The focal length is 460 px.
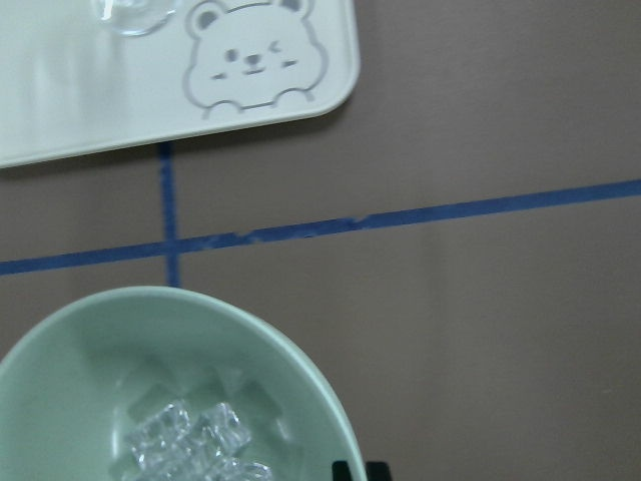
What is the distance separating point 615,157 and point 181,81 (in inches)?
11.90

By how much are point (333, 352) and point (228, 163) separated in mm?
151

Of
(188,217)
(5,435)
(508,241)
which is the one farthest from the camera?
(188,217)

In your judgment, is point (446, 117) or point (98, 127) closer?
point (446, 117)

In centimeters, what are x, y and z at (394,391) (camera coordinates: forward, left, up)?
(30.3, -4.7, -10.0)

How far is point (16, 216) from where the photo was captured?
34.6 cm

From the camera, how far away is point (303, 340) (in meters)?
0.313

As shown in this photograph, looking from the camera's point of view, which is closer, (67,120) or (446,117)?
(446,117)

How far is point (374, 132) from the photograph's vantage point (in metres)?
0.321

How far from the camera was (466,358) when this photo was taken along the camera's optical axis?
0.985 feet

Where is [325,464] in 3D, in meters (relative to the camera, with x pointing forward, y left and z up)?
(0.195, -0.001, -0.095)

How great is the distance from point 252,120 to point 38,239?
0.182 metres

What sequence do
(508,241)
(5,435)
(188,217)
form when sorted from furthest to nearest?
(188,217) → (508,241) → (5,435)

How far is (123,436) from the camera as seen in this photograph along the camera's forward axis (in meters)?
0.198

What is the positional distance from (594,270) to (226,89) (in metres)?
0.277

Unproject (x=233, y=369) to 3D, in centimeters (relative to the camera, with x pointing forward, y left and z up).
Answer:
(19.7, 3.7, -5.6)

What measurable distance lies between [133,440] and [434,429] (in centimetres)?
18.7

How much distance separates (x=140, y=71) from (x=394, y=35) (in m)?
0.187

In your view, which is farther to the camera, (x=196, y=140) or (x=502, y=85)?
(x=196, y=140)

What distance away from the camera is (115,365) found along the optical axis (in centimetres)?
19.6

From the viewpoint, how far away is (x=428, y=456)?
0.297m

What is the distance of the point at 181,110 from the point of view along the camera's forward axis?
336 mm

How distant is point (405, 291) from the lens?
308 mm
